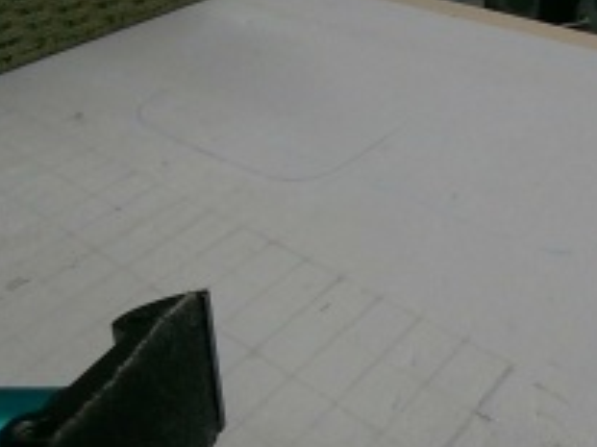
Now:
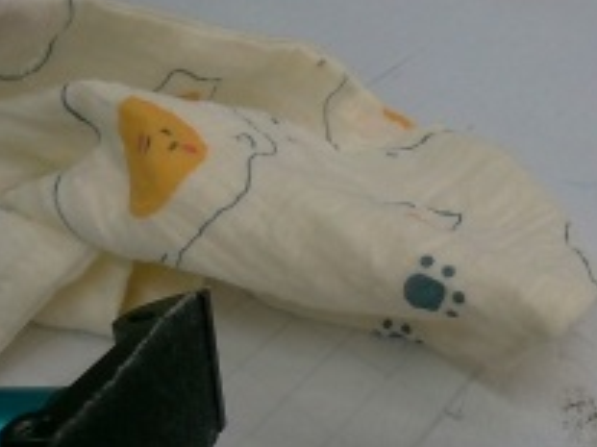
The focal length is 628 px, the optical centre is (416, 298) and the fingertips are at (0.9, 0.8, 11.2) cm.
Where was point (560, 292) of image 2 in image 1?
[538, 353]
